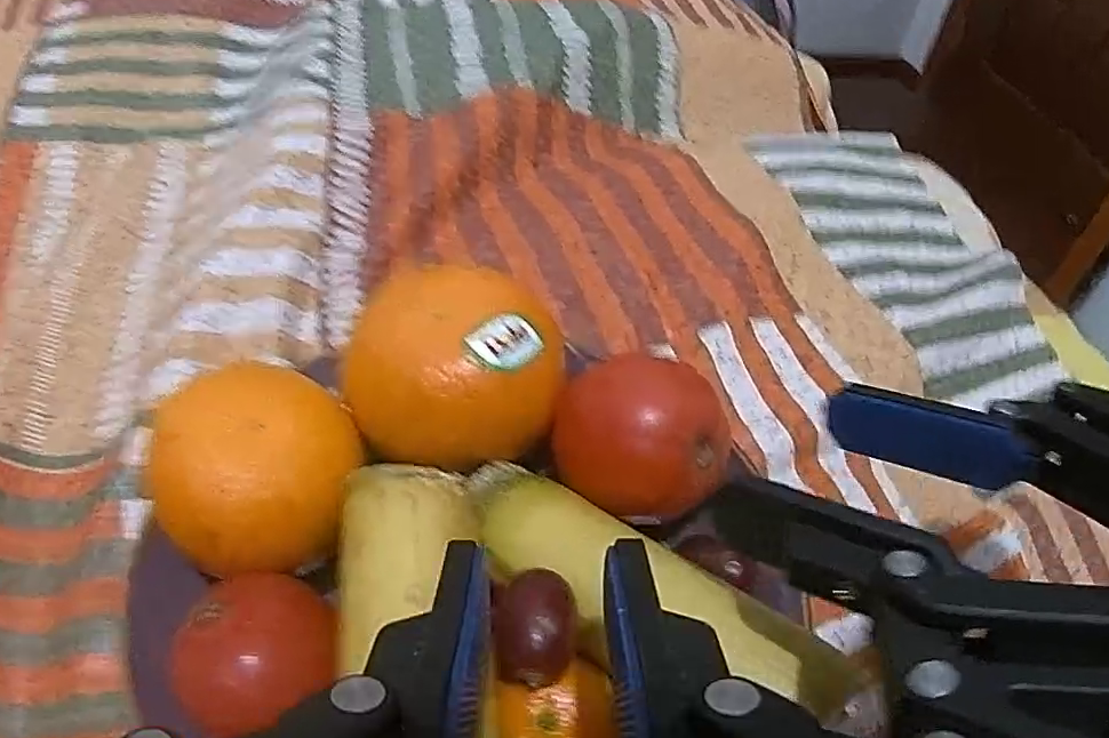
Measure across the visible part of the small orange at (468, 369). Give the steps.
Physical span ≈ 6.1 cm
Edge pixels: (346, 349), (561, 384)
Span in pixels = √((561 − 346)² + (384 − 349)²) = 218 px
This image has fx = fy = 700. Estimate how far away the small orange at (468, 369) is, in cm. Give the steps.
Distance from the camera = focal length × physical span ÷ span in pixels = 700 × 6.1 ÷ 218 = 19.6 cm
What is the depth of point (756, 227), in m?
0.30
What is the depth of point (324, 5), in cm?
37.3
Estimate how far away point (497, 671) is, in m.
0.15
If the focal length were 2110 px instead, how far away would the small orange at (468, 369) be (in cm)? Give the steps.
Distance from the camera = focal length × physical span ÷ span in pixels = 2110 × 6.1 ÷ 218 = 59.0 cm
